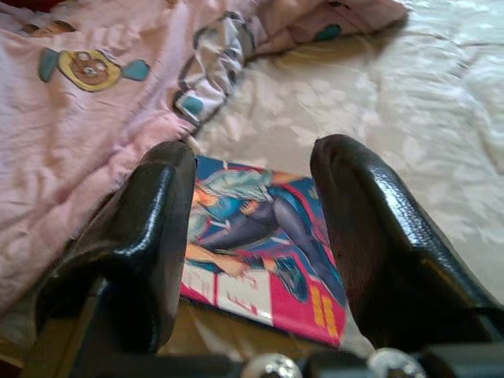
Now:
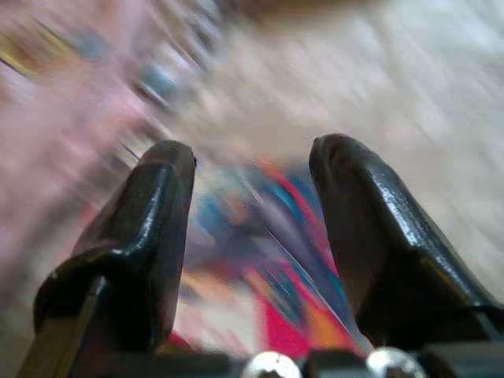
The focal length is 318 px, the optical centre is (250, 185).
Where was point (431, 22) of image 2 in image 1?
[414, 75]
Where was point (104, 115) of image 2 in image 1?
[144, 123]
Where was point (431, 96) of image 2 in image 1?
[411, 131]
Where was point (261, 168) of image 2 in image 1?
[271, 173]
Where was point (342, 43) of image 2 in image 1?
[342, 85]
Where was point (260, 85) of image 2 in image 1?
[272, 111]
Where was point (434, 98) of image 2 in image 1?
[413, 132]
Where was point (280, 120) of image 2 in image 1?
[288, 140]
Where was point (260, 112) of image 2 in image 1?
[271, 132]
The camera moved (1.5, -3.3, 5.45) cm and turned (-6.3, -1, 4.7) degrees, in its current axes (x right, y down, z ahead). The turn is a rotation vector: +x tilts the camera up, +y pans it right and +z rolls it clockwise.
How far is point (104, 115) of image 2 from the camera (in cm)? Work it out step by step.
Match in image 1: (144, 123)
Lens distortion: small
Corrected for the turn = (144, 123) rotated by (6.3, 1, -4.7) degrees = (141, 95)
Disparity in x = 141 − 104 = 37 px
Pixels from centre = 141 − 250 = -109 px
Depth = (focal length × move right − pixels from centre × move ahead) / disparity = (318 × 1.5 − (-109) × 5.45) / 37 = (477 − (-594.05)) / 37 = 1071.05 / 37 = 28.9 cm
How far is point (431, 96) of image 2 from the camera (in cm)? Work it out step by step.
Match in image 1: (411, 131)
Lens distortion: small
Corrected for the turn = (411, 131) rotated by (6.3, 1, -4.7) degrees = (416, 80)
Disparity in y = 80 − 96 = -16 px
Pixels from centre = 80 − 185 = -105 px
Depth = (focal length × move down − pixels from centre × move ahead) / disparity = (318 × (-3.3) − (-105) × 5.45) / (-16) = (-1049.4 − (-572.25)) / (-16) = -477.15 / (-16) = 29.8 cm
